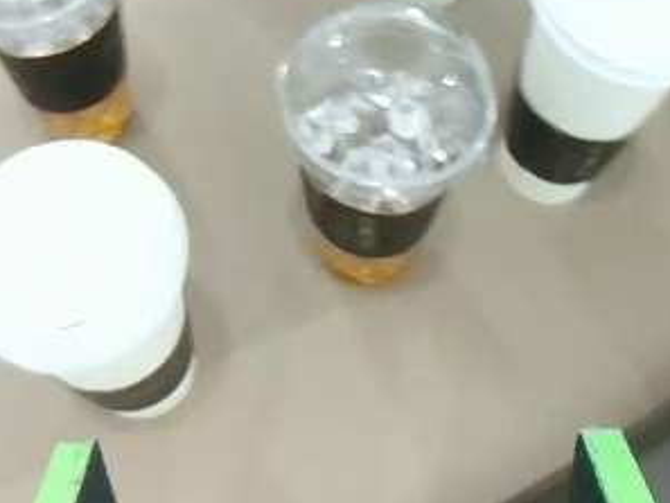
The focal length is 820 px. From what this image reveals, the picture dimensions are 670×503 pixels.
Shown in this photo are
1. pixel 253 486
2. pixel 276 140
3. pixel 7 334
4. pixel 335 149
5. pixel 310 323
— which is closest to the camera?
pixel 7 334

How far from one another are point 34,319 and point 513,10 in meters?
0.403

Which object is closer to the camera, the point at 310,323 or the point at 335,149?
the point at 335,149

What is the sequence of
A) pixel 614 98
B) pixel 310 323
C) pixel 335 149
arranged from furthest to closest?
1. pixel 310 323
2. pixel 614 98
3. pixel 335 149

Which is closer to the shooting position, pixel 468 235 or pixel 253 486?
pixel 253 486

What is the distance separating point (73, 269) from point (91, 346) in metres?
0.027

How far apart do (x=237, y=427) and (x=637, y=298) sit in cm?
24.1

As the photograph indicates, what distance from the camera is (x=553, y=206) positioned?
48.2 centimetres

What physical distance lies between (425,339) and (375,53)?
0.619 feet

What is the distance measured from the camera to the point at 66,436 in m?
0.417

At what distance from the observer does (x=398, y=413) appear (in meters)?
0.429

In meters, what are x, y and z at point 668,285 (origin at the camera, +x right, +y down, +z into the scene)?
(0.200, 0.022, 0.464)

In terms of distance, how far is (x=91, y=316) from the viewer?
267 millimetres

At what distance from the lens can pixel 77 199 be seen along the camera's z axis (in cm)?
28.7

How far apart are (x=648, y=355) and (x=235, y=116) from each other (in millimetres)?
286

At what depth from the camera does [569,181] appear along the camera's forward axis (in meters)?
0.448

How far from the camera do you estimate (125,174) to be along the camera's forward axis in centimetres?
29.4

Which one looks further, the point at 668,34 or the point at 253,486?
the point at 253,486

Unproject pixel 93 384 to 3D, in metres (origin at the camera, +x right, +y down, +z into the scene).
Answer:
(-0.099, 0.054, 0.320)

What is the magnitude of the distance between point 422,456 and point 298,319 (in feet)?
0.330

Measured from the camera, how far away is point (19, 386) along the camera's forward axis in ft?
1.397

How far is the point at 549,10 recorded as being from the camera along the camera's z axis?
34.3cm

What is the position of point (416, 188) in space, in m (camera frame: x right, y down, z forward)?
(0.032, -0.025, 0.319)
